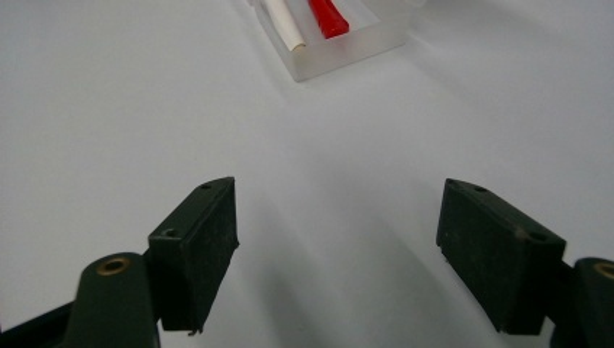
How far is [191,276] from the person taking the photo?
0.07 metres

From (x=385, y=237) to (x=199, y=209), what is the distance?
72mm

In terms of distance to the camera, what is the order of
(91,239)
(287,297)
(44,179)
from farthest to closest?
(44,179) > (91,239) > (287,297)

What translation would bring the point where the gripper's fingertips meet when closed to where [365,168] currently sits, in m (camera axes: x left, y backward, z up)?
(-0.017, -0.023, 0.009)

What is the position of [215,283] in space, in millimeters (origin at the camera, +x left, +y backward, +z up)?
(23, -77, -27)

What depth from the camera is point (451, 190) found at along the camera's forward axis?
87 millimetres

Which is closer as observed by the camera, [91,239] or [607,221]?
[607,221]

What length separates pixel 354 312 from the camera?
10.5cm

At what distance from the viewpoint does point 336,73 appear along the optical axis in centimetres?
17.2

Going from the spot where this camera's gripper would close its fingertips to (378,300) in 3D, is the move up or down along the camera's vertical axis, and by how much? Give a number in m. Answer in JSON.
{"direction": "down", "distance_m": 0.036}

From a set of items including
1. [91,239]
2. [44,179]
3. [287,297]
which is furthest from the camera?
[44,179]

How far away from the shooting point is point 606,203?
114 mm

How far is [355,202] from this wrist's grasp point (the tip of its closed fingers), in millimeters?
19

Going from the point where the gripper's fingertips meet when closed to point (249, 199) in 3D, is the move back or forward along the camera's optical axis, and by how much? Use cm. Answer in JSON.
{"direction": "forward", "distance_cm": 2.2}

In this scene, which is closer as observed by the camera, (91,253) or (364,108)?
(91,253)

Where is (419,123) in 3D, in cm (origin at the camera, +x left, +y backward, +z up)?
(-5.2, -14.6, 2.3)

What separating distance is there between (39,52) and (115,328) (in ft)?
0.86

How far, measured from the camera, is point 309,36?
19.2cm

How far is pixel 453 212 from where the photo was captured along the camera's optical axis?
3.39 inches

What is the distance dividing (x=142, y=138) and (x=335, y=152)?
100 millimetres

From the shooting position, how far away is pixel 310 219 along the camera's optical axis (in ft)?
0.41

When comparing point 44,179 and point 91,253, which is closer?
point 91,253

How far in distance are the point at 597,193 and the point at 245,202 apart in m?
0.14

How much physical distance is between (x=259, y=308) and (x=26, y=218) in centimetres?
12.1

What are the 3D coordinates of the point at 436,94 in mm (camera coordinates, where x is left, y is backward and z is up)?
(-64, -154, 39)

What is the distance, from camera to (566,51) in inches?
6.30

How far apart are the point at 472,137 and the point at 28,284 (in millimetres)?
195
